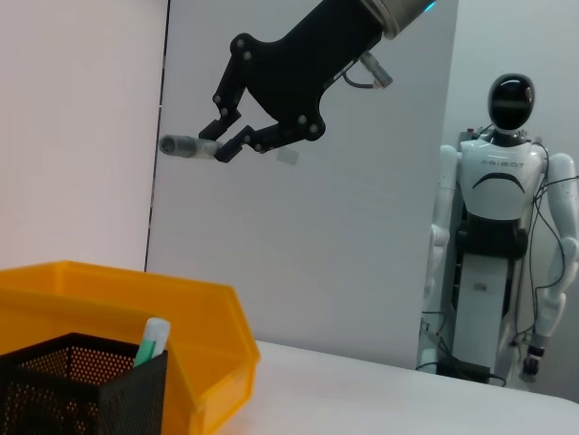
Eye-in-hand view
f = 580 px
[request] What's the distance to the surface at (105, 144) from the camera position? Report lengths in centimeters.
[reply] 73.7 centimeters
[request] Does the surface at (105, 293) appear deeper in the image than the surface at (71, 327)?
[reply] Yes
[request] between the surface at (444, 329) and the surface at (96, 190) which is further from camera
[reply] The surface at (444, 329)
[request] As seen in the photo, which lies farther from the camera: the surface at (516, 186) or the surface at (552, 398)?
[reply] The surface at (516, 186)
